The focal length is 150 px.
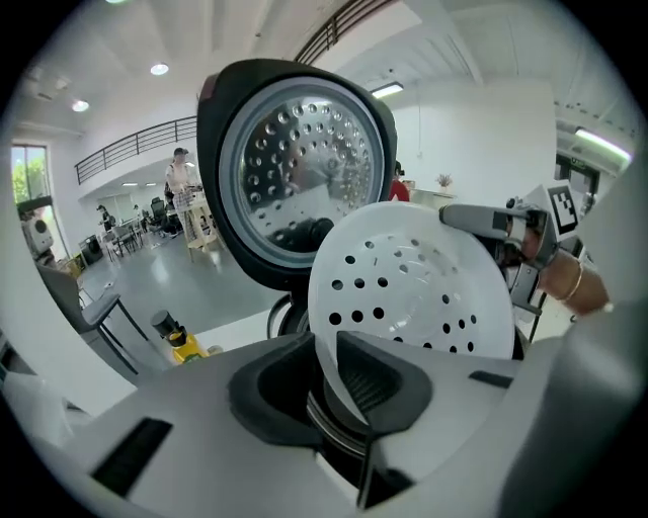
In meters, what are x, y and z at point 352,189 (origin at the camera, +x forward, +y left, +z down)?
(0.215, -0.042, -0.103)

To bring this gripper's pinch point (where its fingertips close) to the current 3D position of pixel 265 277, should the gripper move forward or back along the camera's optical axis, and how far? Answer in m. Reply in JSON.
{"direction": "forward", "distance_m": 0.066}

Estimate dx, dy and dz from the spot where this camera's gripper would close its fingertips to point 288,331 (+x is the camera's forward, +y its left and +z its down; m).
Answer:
(0.070, 0.054, 0.039)

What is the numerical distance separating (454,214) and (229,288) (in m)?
1.62

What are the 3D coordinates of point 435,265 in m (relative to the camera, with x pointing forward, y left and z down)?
(0.173, -0.144, 0.009)

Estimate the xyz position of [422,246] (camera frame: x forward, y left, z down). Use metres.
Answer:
(0.176, -0.125, -0.015)

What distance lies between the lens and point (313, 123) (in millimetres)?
133

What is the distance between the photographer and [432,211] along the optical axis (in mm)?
163

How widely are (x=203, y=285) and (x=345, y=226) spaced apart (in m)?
1.77

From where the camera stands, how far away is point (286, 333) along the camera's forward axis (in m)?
0.18

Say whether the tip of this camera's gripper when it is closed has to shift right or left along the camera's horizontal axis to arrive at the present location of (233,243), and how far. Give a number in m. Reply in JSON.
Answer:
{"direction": "left", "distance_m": 0.097}

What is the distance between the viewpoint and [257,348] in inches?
2.97

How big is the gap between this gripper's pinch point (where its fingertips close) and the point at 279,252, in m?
0.12

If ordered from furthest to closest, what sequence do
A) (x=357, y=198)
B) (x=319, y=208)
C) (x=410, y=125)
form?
1. (x=410, y=125)
2. (x=357, y=198)
3. (x=319, y=208)

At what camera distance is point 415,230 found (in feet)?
0.57

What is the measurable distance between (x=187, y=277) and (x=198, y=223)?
0.70 meters

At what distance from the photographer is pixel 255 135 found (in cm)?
10.9

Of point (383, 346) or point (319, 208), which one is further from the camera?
point (319, 208)

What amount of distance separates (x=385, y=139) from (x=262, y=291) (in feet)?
4.52

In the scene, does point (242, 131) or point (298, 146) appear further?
point (298, 146)

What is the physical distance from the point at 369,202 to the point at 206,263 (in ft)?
7.18

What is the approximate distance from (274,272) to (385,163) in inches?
9.21

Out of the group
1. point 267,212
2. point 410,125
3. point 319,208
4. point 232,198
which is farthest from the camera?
point 410,125

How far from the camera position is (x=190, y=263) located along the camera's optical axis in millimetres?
1709

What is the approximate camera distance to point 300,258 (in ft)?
0.69

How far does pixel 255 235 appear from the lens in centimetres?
15.7

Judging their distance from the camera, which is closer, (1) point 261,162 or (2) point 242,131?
(2) point 242,131
